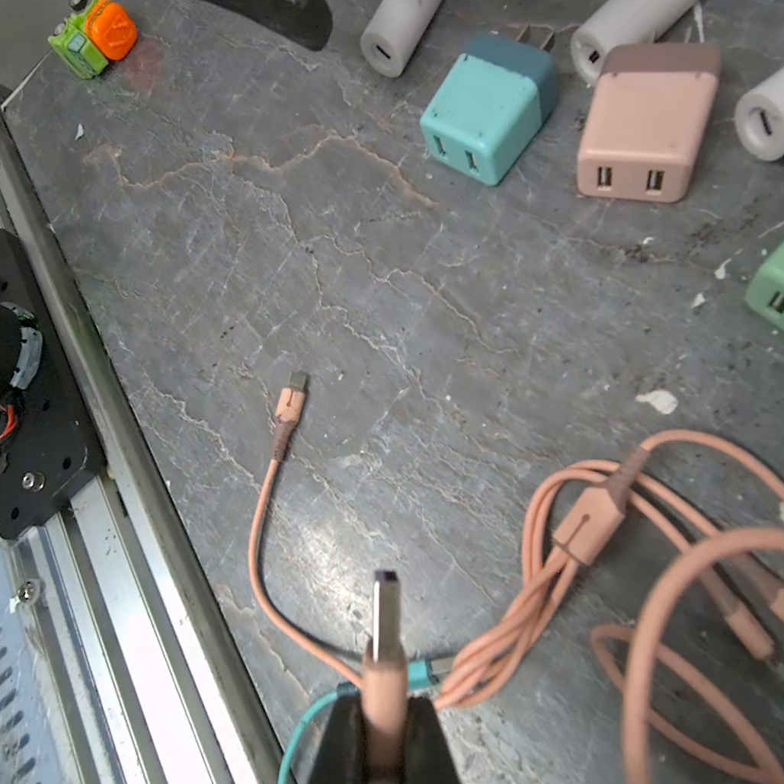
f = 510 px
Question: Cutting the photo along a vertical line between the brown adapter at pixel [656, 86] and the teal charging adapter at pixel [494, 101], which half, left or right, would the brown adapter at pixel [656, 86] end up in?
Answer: right

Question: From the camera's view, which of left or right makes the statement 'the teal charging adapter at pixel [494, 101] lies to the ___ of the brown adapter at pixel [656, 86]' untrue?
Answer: right

